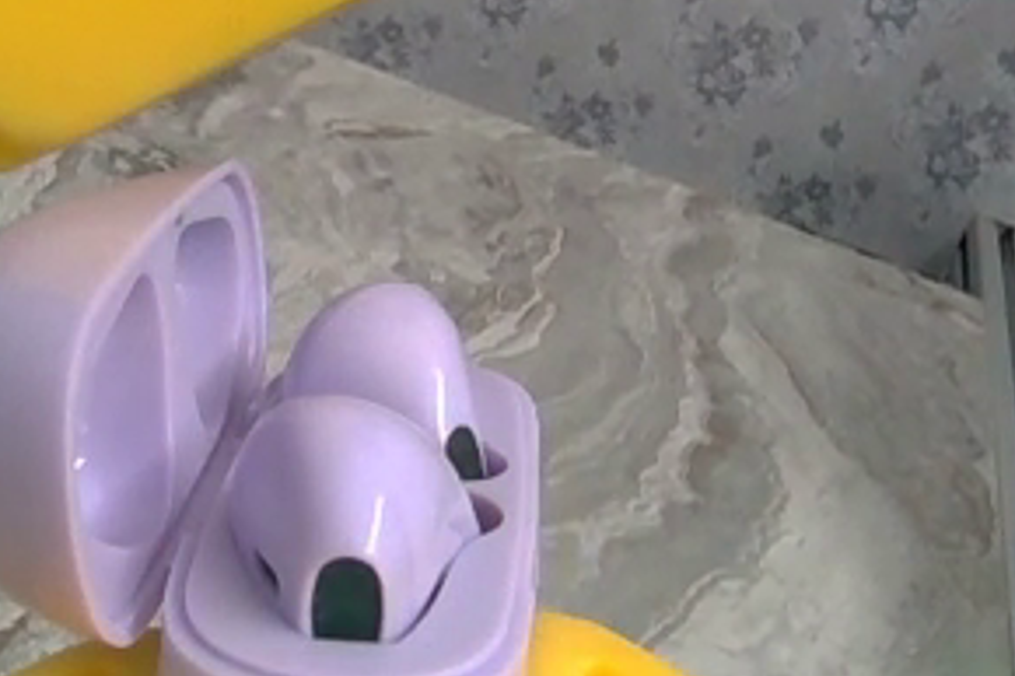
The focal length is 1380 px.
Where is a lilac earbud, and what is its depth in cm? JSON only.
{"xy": [348, 513], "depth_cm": 7.1}
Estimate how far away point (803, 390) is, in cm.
51.9
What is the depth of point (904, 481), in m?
0.488
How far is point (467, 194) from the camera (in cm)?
58.3
